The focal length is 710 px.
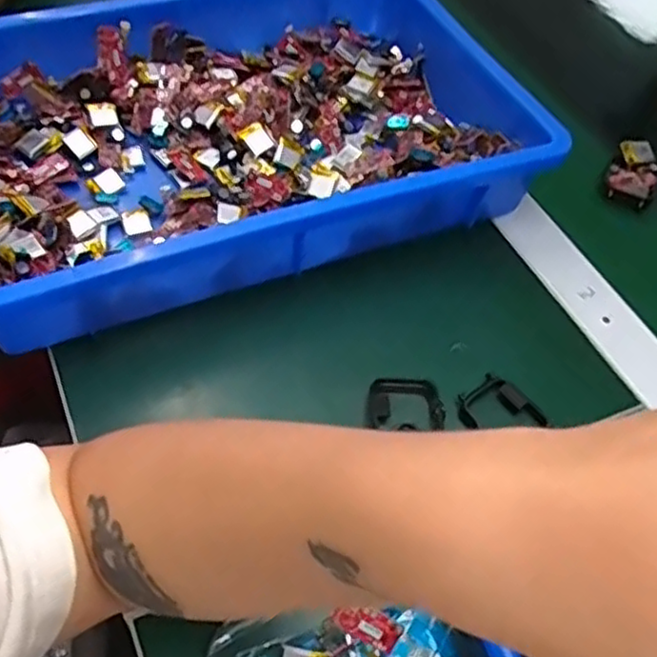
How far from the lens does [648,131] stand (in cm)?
140.1

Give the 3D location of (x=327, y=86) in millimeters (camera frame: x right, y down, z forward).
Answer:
(-1, -175, 514)

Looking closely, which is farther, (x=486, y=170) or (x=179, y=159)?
(x=179, y=159)

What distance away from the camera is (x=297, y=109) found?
48.5 cm

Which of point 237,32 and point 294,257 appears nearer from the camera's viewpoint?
point 294,257

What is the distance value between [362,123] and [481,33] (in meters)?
1.02

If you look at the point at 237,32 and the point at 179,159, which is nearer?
the point at 179,159

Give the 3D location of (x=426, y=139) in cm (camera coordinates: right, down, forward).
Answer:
(6.3, -12.2, 46.4)

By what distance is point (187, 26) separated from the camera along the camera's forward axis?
0.49m

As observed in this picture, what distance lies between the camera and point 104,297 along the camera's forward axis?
356 mm

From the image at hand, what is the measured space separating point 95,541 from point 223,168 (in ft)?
0.97

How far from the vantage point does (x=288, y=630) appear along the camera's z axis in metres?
0.29

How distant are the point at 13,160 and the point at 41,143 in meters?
0.02

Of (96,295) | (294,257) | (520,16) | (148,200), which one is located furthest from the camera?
(520,16)

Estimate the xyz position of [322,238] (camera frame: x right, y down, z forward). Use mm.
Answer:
(-4, -51, 401)

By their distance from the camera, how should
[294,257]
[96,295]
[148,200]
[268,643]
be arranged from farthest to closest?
[148,200]
[294,257]
[96,295]
[268,643]

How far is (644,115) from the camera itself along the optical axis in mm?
1400

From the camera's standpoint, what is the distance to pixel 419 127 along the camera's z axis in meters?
0.47

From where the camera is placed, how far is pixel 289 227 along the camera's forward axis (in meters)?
0.37

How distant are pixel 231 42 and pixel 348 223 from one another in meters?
0.21

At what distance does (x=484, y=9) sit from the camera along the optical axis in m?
1.38

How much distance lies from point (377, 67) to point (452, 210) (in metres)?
0.16

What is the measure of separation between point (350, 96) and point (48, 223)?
0.23m
